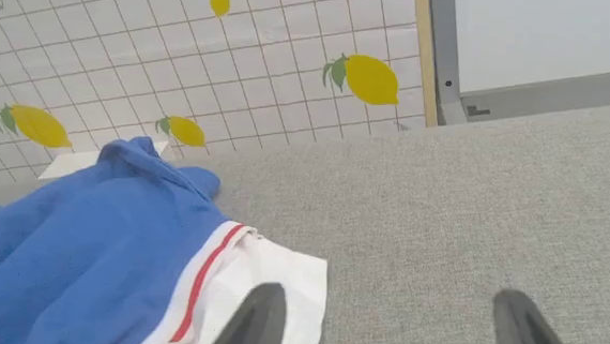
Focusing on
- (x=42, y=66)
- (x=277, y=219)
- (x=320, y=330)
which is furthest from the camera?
(x=42, y=66)

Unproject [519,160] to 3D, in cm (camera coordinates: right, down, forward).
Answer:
(13.6, -0.8, 32.5)

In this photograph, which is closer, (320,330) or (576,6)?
(320,330)

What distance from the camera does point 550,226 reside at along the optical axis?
260 mm

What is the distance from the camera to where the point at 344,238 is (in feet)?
0.952

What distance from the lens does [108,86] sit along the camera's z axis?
95.3cm

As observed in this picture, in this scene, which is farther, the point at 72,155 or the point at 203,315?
the point at 72,155

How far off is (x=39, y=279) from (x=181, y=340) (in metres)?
0.079

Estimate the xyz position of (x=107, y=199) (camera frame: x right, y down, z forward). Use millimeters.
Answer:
(-104, 16, 297)

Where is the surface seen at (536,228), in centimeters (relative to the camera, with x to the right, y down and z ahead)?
(12.1, 2.9, 26.1)

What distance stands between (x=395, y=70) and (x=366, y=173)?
0.554m

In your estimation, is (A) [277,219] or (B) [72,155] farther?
(B) [72,155]

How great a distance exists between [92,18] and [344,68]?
1.295 ft

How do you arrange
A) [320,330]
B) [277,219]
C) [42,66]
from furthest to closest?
[42,66] > [277,219] > [320,330]

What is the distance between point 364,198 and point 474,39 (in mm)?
795

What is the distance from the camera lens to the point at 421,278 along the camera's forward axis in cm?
24.8

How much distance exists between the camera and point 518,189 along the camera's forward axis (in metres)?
0.296

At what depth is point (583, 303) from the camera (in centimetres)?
21.1

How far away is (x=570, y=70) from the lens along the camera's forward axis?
101.8 cm

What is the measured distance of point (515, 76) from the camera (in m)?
1.039

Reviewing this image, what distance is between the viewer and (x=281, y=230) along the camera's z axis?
310mm

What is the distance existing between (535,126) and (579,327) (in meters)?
0.197

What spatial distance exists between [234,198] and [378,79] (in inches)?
22.83
